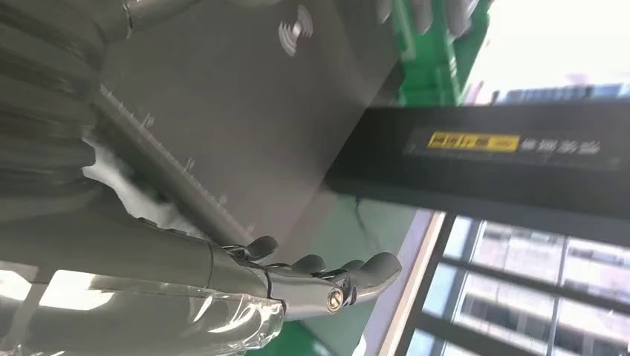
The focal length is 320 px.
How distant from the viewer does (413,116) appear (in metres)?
0.420

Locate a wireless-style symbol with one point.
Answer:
(294,27)
